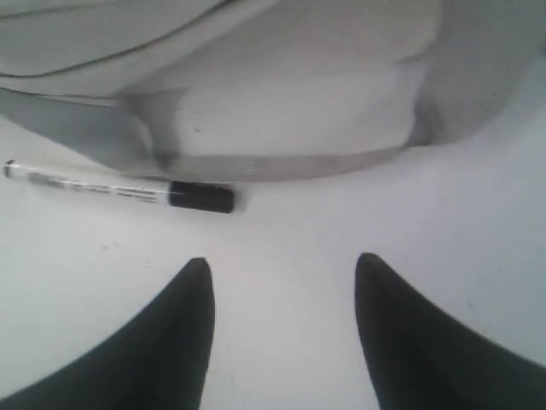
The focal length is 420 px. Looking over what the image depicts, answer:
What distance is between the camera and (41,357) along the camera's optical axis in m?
0.271

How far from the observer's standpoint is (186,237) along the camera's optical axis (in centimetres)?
24.8

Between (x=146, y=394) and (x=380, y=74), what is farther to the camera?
(x=380, y=74)

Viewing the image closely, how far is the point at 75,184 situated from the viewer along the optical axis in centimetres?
26.1

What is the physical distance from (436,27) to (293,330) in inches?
6.86

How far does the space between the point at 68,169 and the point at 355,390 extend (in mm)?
211

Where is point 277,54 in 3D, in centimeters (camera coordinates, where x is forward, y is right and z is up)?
(22.9, 0.3, 7.2)

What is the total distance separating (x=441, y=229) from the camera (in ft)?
0.715

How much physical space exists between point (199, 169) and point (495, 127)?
0.518 feet

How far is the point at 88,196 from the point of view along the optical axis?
25.9 cm

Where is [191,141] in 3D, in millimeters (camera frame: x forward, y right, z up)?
(244, -47, 26)

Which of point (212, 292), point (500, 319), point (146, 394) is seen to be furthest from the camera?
point (500, 319)

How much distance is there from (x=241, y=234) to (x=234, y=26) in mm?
114

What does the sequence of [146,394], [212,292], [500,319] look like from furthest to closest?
[500,319] → [212,292] → [146,394]

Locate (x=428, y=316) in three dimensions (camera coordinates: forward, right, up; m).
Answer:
(0.083, 0.031, -0.026)

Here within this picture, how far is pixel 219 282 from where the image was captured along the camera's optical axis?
24.4 centimetres

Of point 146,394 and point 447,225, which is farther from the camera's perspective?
point 447,225

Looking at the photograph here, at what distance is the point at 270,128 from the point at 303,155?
0.024 meters

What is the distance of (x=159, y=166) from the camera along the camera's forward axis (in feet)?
0.817

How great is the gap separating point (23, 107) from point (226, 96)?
0.125 meters

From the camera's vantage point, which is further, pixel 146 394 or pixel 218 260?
pixel 218 260

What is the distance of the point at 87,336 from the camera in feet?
0.864

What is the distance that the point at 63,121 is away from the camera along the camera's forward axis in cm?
25.4
